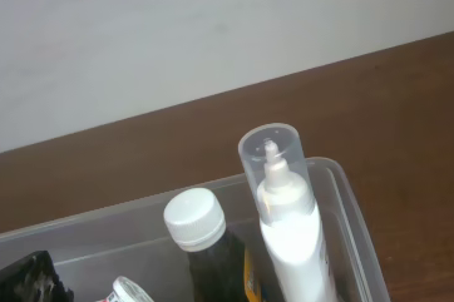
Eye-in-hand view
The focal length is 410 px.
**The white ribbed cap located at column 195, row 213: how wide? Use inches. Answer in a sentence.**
To fit around the white ribbed cap located at column 195, row 213, the fingers should spread 1 in.

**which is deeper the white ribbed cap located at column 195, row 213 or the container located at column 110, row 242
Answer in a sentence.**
Given the white ribbed cap located at column 195, row 213 and the container located at column 110, row 242, the farther one from the lens is the container.

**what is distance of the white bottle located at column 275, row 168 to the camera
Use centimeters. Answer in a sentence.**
The camera is separated from the white bottle located at column 275, row 168 by 19 cm.

